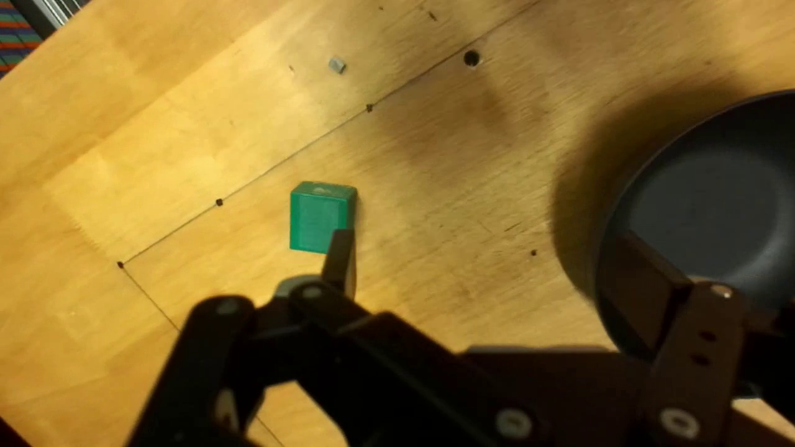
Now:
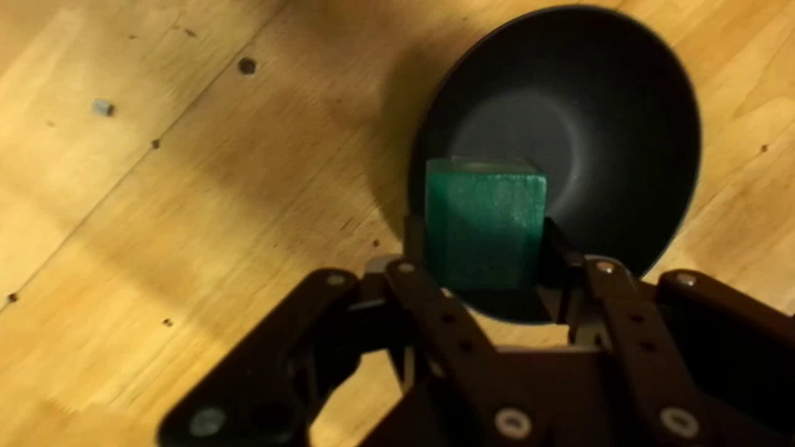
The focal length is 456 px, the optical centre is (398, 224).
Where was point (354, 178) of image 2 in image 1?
[535, 187]
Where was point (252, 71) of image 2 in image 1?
[475, 63]
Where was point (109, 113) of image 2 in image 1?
[341, 71]
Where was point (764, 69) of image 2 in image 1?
out of view
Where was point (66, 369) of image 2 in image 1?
[241, 272]
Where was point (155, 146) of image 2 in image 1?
[368, 110]
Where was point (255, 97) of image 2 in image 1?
[469, 88]
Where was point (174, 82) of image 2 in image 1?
[404, 57]
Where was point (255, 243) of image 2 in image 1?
[424, 219]
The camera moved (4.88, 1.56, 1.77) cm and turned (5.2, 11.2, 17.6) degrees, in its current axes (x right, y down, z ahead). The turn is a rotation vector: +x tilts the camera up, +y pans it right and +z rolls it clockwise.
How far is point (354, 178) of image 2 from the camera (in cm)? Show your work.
In image 1: (535, 187)
Lens distortion: small
Corrected for the turn = (535, 187) rotated by (-5.2, -11.2, -17.6) degrees = (432, 204)
Parallax in x = 432 - 354 = 78 px
Pixels from centre = 432 - 398 = 34 px
Depth = (focal length * move right - pixels from centre * move ahead) / parallax = (456 * 4.88 - 34 * 1.77) / 78 = (2225.28 - 60.18) / 78 = 2165.1 / 78 = 27.8 cm
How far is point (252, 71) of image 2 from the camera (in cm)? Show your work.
In image 1: (475, 63)
Lens distortion: small
Corrected for the turn = (475, 63) rotated by (-5.2, -11.2, -17.6) degrees = (341, 106)
Parallax in x = 341 - 252 = 89 px
Pixels from centre = 341 - 398 = -57 px
Depth = (focal length * move right - pixels from centre * move ahead) / parallax = (456 * 4.88 - (-57) * 1.77) / 89 = (2225.28 - (-100.89)) / 89 = 2326.17 / 89 = 26.1 cm
